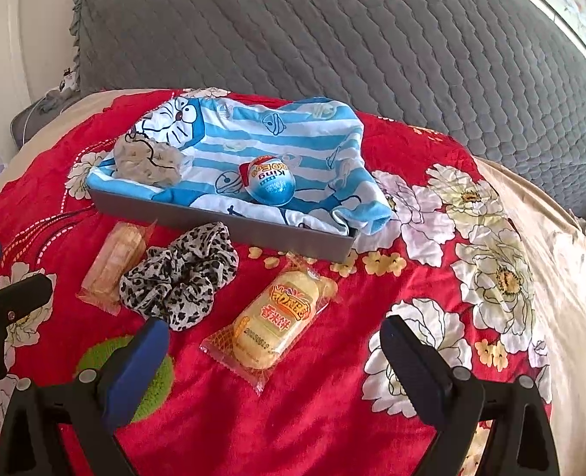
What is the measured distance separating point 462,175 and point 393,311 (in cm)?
30.0

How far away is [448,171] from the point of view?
1.195 feet

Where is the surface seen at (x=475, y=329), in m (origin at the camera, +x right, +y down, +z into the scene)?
(0.175, 0.085, 0.197)

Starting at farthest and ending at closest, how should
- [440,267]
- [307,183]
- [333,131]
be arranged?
[333,131]
[307,183]
[440,267]

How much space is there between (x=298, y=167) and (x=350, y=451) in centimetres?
31.1

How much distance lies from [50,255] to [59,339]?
4.50 inches

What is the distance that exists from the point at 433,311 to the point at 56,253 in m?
0.397

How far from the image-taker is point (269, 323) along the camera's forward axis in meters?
0.177

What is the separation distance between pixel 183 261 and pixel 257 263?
67 millimetres

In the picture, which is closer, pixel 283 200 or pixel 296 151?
pixel 283 200

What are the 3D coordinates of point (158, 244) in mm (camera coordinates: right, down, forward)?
(-131, 6, 236)

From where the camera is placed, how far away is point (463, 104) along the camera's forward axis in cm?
49.4

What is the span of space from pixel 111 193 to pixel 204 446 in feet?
0.827

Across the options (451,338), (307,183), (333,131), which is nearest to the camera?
(451,338)

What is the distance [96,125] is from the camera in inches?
14.36

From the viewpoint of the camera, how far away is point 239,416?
0.485 feet

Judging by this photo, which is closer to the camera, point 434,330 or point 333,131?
point 434,330

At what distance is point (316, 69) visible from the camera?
0.508 meters

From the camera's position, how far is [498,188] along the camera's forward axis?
426 millimetres

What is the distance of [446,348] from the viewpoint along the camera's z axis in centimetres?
18.8

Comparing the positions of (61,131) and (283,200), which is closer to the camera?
(283,200)

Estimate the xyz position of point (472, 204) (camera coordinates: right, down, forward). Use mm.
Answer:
(259, -49, 316)

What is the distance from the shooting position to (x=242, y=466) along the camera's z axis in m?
0.121
